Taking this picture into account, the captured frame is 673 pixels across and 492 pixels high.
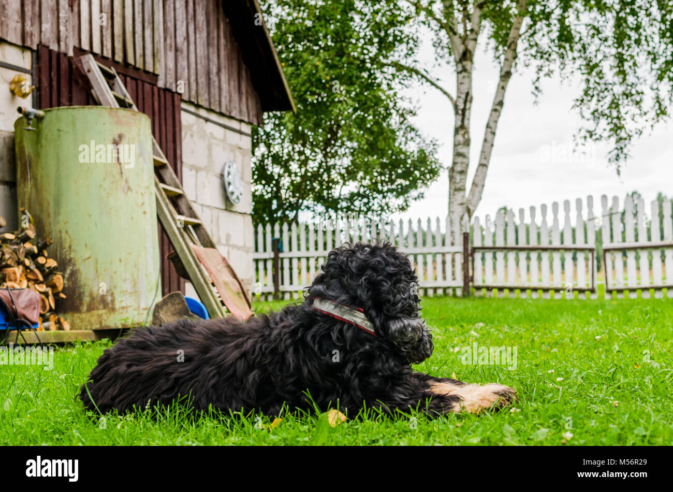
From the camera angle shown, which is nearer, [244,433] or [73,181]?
[244,433]

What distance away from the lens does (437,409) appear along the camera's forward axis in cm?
279

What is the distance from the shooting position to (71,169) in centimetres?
609

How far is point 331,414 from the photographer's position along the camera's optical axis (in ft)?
8.85

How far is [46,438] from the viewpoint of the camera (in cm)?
267

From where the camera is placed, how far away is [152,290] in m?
6.39

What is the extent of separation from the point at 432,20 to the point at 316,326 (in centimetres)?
1718

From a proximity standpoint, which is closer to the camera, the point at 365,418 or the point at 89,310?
the point at 365,418

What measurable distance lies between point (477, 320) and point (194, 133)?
5.99 metres

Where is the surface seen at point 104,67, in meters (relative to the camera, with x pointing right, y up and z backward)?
(-3.15, 2.43, -8.00)

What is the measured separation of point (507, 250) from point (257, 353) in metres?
11.9

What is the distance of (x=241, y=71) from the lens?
1180 cm

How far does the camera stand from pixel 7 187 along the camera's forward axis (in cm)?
677

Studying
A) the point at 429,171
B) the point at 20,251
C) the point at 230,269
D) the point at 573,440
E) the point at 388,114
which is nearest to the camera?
the point at 573,440

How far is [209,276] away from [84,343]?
147cm

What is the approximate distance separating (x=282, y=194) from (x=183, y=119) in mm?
13347

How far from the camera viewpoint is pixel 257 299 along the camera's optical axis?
14.4 m

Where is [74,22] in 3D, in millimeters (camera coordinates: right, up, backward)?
(-3480, 2970, -7816)

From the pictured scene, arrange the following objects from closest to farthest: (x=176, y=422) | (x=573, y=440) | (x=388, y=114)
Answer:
1. (x=573, y=440)
2. (x=176, y=422)
3. (x=388, y=114)

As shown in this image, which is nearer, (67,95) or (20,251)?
(20,251)

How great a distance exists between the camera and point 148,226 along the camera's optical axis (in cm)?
639

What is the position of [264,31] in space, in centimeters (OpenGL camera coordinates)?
(-142, 421, -1152)

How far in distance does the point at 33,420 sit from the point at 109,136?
4.02 m
